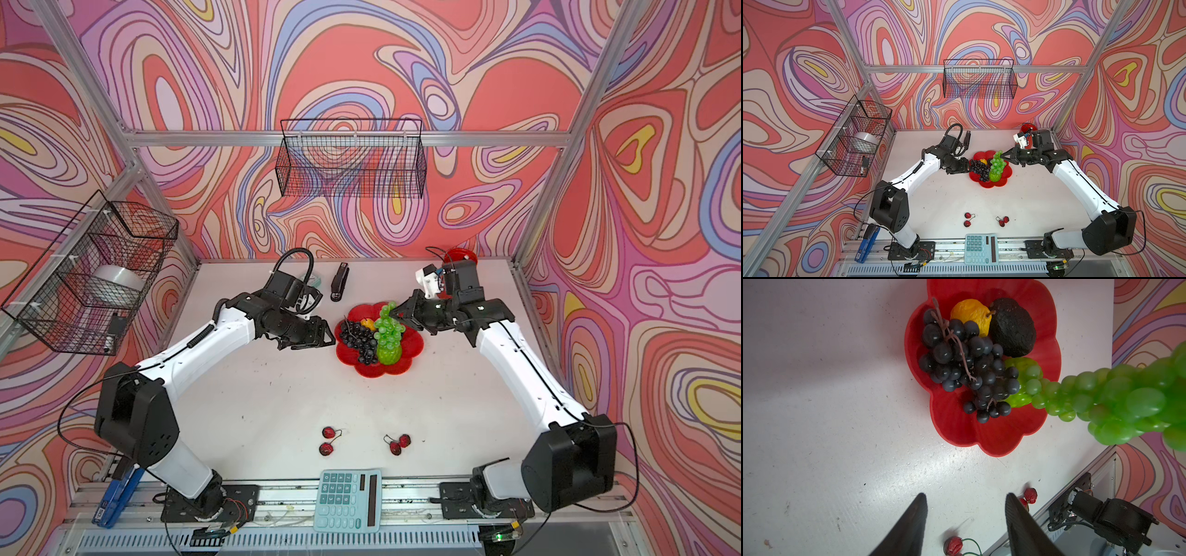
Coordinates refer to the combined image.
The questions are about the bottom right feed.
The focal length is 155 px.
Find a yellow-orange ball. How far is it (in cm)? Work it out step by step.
Position in the image: (971, 314)
Endpoints: (956, 304), (989, 325)
Size in the image = √((989 - 956)² + (325 - 304)²) = 39 px
Physical size ≈ 4.5 cm
Distance from the camera = focal length · physical size / size in the image = 155 · 4.5 / 39 = 17.9 cm
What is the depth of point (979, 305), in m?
0.18
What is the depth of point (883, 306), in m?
0.18
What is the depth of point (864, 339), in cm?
17.3
